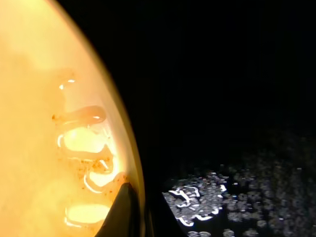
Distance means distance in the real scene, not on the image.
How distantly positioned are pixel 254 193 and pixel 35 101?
0.10 metres

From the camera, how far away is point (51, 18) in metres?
0.09

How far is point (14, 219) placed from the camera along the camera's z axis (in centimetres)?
11.8

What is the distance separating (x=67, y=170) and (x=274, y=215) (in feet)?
0.29

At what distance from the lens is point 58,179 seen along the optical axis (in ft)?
0.35

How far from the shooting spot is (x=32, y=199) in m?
0.11

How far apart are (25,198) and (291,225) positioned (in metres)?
0.12

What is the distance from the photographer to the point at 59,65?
3.68 inches

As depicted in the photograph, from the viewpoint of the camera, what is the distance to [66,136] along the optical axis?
101 millimetres

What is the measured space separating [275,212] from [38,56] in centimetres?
11.6

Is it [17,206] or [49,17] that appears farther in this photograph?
[17,206]

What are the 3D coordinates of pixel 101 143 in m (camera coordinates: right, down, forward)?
(-0.024, 0.010, 0.099)

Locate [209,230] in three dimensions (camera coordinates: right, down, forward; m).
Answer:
(0.023, 0.050, 0.107)

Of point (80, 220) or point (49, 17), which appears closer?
point (49, 17)

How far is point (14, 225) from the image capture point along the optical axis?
0.12 metres

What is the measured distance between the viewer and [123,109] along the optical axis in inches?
3.70

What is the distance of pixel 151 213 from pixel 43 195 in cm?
6.8

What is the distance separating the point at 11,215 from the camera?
118 millimetres

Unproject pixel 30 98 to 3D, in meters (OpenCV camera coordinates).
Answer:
(-0.057, -0.009, 0.099)

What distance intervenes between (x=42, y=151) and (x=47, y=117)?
0.02 metres
